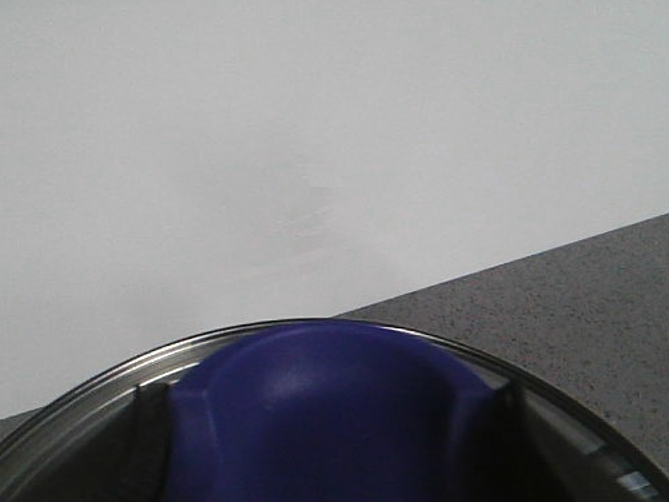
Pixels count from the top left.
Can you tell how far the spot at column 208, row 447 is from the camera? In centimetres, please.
10.3 centimetres
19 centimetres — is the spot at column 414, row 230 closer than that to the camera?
No
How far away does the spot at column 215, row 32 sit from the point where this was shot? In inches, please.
13.2 inches
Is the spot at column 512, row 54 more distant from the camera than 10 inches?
Yes
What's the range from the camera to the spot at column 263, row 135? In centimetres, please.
36.9 centimetres
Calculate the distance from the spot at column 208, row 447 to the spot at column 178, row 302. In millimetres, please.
303 millimetres
